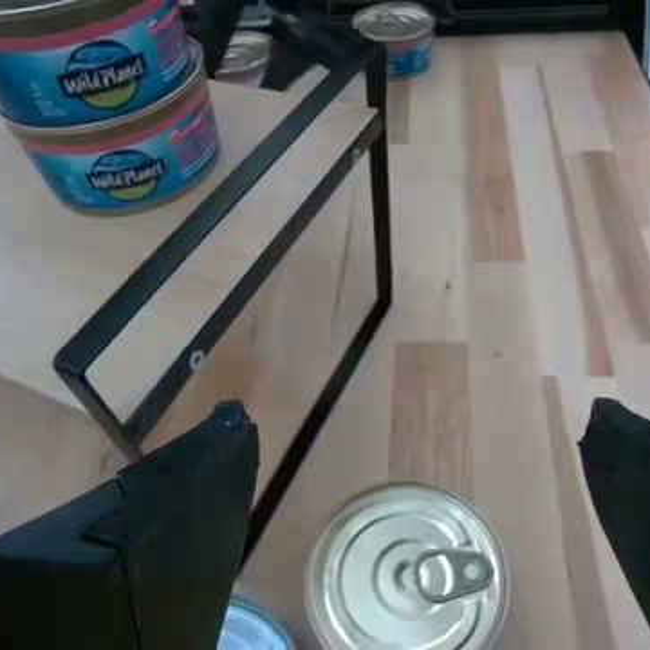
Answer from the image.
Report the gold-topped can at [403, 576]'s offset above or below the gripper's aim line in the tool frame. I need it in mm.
down 129 mm
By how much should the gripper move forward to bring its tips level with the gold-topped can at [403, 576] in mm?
approx. 102 mm
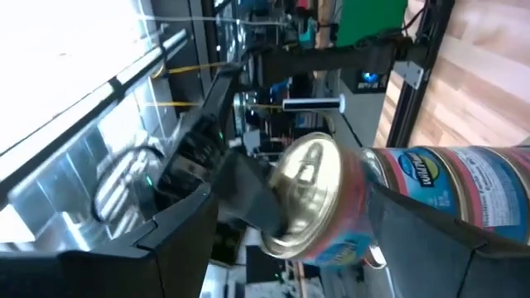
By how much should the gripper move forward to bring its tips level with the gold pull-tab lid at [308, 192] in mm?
approx. 57 mm
